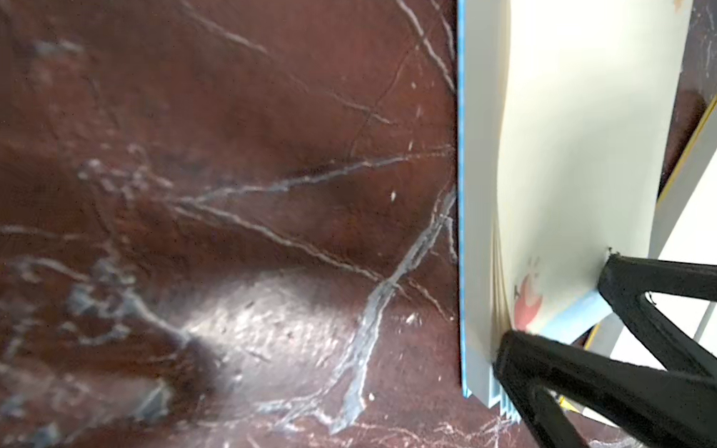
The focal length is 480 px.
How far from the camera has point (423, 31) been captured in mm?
110

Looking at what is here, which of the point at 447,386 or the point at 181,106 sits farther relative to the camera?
the point at 447,386

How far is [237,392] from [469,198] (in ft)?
0.23

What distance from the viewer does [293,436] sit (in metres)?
0.12

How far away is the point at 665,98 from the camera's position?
0.15 metres

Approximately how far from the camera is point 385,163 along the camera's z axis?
0.380 ft

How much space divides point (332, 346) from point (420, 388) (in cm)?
4.0

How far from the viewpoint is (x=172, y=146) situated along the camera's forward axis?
0.09m

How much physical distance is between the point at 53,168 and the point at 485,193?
0.09 m

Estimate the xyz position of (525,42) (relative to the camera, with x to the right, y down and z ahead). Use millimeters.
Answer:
(39, -39, 105)

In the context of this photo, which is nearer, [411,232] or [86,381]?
[86,381]

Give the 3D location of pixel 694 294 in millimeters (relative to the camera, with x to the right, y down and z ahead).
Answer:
(107, 21, 139)

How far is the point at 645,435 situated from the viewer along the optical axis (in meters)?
0.09

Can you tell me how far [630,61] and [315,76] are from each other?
0.09 meters

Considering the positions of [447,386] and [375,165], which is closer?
[375,165]

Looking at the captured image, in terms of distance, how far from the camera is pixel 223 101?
9.2cm

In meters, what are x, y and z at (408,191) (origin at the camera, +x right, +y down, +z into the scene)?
(0.013, -0.008, 0.122)

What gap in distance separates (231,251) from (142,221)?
0.02 metres

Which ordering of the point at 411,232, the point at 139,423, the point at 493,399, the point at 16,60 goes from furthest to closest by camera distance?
1. the point at 493,399
2. the point at 411,232
3. the point at 139,423
4. the point at 16,60

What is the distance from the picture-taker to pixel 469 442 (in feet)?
0.56

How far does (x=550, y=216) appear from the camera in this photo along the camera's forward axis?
0.435ft

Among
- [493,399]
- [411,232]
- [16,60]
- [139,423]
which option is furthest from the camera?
[493,399]

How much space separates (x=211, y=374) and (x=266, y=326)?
0.56 inches
